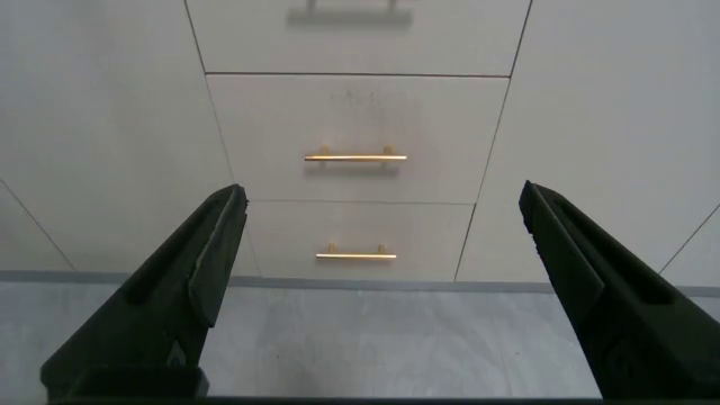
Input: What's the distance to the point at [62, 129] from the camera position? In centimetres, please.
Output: 57.1 centimetres
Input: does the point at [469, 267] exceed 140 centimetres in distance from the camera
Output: No
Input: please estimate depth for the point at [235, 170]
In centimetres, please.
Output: 61.3 centimetres
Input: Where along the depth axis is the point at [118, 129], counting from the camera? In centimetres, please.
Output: 56.6 centimetres
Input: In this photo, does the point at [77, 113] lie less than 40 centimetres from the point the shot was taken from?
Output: No
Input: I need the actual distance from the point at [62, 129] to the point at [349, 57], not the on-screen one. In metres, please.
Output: 0.465 metres
